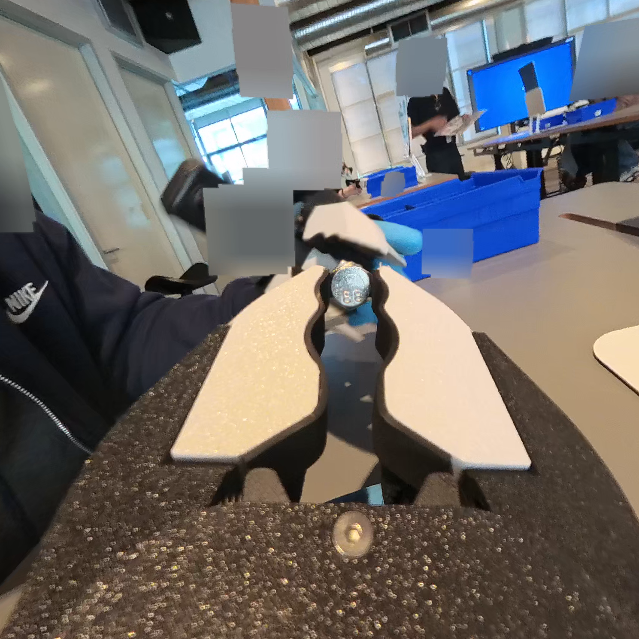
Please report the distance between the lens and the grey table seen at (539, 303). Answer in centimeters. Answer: 32
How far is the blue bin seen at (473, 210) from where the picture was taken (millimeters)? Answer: 440
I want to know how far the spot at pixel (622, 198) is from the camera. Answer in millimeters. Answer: 523
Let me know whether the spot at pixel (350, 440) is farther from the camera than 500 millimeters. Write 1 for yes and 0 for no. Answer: 0
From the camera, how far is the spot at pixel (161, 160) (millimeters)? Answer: 3399
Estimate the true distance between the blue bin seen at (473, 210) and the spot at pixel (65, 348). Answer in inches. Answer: 19
